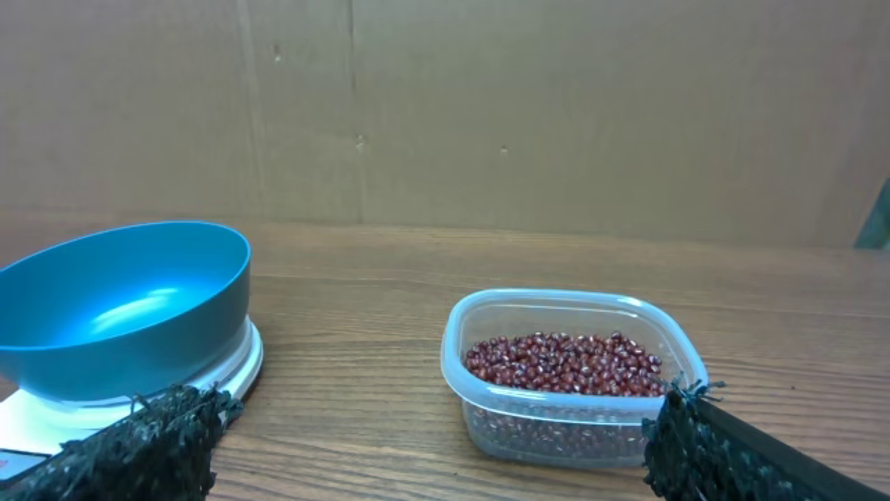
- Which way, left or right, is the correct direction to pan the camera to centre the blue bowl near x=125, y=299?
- left
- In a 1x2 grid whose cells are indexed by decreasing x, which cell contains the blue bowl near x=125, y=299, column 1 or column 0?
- column 1
